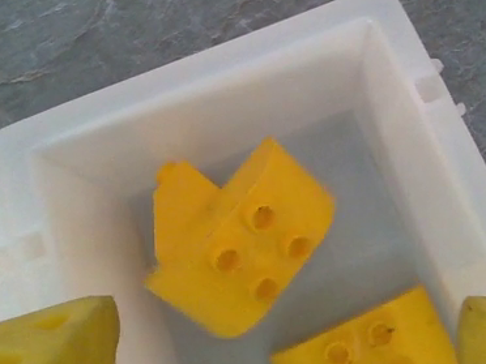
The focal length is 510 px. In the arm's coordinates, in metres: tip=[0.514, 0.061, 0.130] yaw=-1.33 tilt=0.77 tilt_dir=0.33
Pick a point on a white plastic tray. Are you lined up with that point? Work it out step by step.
White plastic tray: pixel (339, 81)
Going straight down, the gripper lands at: (313, 308)
Gap right in the image ~ 0.012 m
Gap up in the image ~ 0.074 m
Image right, in the arm's axes = (cos(yaw), sin(yaw)) = (cos(-1.33), sin(-1.33)) = (0.238, -0.971)
Image up, in the arm's axes = (-sin(yaw), cos(yaw)) = (0.971, 0.238)
Move = gap right * image right + gap up * image up = 0.012 * (0.238, -0.971) + 0.074 * (0.971, 0.238) = (0.075, 0.006) m
New position = tip + move = (0.514, 0.061) + (0.075, 0.006) = (0.589, 0.067) m
Length of the move = sqrt(0.075**2 + 0.006**2) = 0.075 m
Lined up (within 0.02 m)? 0.075 >= 0.02, so no
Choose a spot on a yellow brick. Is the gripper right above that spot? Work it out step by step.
Yellow brick: pixel (382, 362)
Going straight down, the gripper lands at: (313, 308)
Gap right in the image ~ 0.024 m
Gap up in the image ~ -0.017 m
Image right, in the arm's axes = (cos(yaw), sin(yaw)) = (cos(-1.33), sin(-1.33)) = (0.238, -0.971)
Image up, in the arm's axes = (-sin(yaw), cos(yaw)) = (0.971, 0.238)
Move = gap right * image right + gap up * image up = 0.024 * (0.238, -0.971) + (-0.017) * (0.971, 0.238) = (-0.011, -0.027) m
New position = tip + move = (0.514, 0.061) + (-0.011, -0.027) = (0.503, 0.034) m
Length of the move = sqrt((-0.011)**2 + (-0.027)**2) = 0.029 m
Lined up (within 0.02 m)? 0.029 >= 0.02, so no
